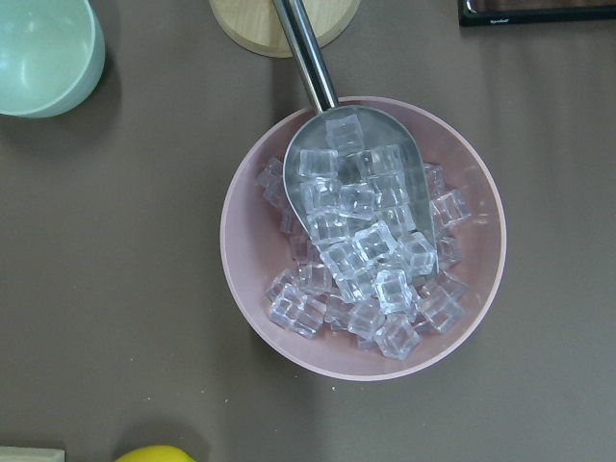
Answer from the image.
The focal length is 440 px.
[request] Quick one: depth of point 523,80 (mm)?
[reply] Roughly 407 mm.
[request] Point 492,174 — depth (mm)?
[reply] Its depth is about 403 mm.
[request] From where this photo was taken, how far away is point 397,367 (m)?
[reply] It's roughly 0.311 m from the lens.
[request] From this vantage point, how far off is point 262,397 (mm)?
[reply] 404 mm, roughly.
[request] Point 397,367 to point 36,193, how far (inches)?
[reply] approx 14.8 in
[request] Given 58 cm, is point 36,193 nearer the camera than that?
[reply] yes
